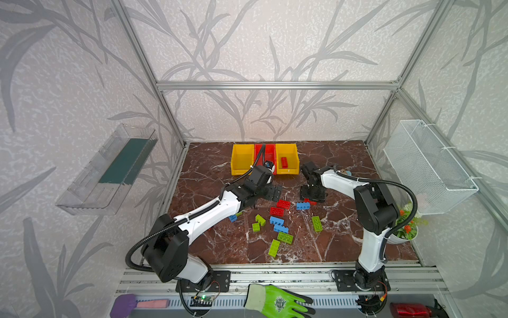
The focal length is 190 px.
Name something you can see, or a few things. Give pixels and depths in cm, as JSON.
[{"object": "small green lego brick", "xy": [255, 227], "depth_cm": 87.4}, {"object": "red lego brick", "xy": [278, 212], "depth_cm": 91.8}, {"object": "blue lego brick", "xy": [279, 228], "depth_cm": 86.3}, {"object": "blue lego brick", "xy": [304, 205], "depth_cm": 93.5}, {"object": "green lego brick", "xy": [258, 218], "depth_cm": 88.9}, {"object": "green lego brick", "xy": [317, 224], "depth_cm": 88.3}]
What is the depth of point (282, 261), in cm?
80.0
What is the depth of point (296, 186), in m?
1.03
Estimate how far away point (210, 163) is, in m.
1.13
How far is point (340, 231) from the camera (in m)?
0.88
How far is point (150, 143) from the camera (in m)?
0.74
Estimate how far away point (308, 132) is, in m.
1.23
